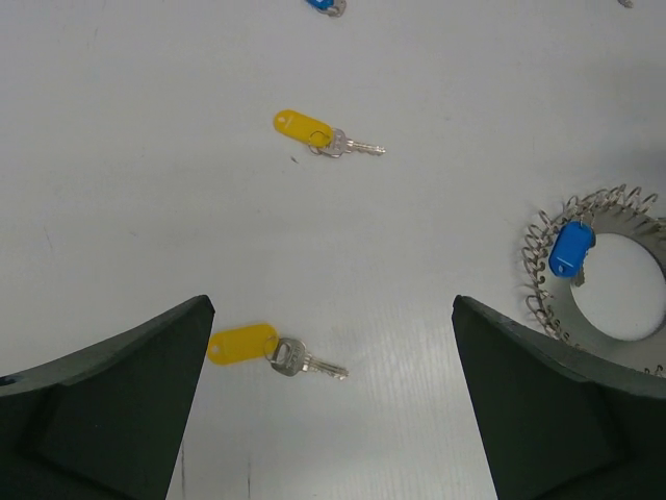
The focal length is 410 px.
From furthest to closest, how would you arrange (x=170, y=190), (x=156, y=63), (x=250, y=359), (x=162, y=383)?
(x=156, y=63) → (x=170, y=190) → (x=250, y=359) → (x=162, y=383)

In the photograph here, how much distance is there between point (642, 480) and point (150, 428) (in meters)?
0.10

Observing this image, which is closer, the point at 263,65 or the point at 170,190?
the point at 170,190

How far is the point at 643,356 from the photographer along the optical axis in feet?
1.01

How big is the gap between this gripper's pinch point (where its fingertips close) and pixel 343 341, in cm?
14.5

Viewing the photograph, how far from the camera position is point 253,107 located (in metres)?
0.33

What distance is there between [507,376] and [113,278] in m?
0.27

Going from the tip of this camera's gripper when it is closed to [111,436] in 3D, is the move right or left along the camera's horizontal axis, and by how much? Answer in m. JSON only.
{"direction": "left", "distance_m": 0.045}

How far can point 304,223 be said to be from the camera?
0.31 m

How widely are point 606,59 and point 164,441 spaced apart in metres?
0.46

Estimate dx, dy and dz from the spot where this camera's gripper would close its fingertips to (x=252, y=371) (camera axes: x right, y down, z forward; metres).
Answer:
(-0.055, 0.061, 0.127)

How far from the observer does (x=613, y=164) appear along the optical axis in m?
0.35

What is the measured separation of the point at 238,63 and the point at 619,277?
35.3 centimetres

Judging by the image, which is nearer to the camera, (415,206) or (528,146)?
(415,206)

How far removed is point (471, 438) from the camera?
28.0 centimetres

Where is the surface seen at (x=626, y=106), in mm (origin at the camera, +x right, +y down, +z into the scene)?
(263, -135, 364)

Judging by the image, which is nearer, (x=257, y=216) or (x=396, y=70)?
(x=257, y=216)

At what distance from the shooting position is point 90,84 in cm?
31.8

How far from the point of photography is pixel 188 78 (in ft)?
1.07

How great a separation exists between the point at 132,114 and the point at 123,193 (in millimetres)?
66

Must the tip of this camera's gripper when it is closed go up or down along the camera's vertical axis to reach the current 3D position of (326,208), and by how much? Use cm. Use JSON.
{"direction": "up", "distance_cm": 5.3}

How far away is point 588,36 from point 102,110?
1.425ft

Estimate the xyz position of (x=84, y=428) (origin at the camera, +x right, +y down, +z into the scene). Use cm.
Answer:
(-4.6, 3.2, 7.4)

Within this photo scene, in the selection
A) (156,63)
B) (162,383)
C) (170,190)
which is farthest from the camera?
(156,63)

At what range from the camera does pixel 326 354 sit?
284 mm

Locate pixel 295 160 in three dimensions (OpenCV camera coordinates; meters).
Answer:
(-0.031, -0.074, 0.318)

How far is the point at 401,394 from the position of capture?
0.927 feet
